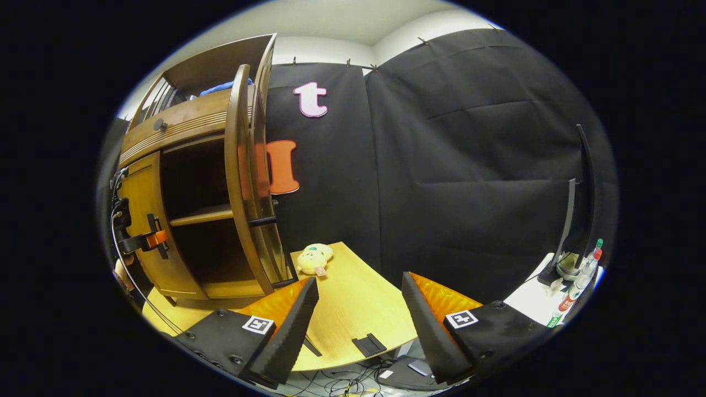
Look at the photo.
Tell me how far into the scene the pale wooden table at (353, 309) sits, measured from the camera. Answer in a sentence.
It's about 0.474m away.
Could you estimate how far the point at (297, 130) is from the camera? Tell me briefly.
About 0.943m.
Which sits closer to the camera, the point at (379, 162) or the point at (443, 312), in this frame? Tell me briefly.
the point at (443, 312)
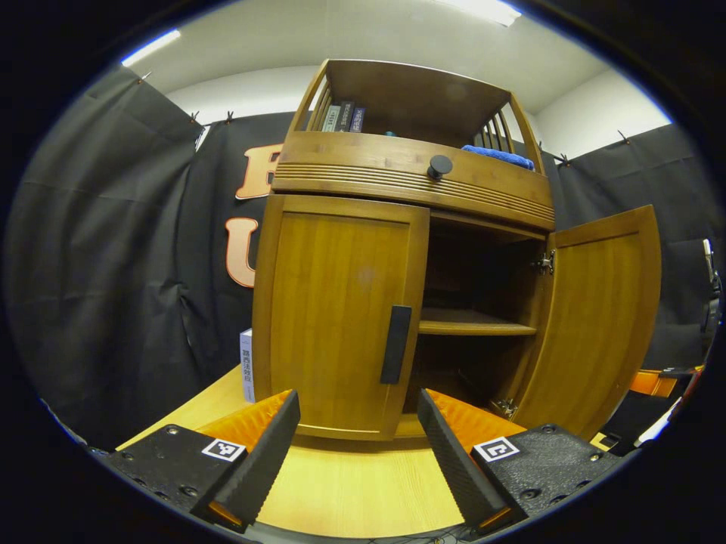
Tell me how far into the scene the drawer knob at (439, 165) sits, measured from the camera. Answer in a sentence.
It's about 0.340m away.
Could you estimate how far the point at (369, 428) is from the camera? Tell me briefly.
About 0.392m.
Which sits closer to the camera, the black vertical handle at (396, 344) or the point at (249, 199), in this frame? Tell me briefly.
the black vertical handle at (396, 344)
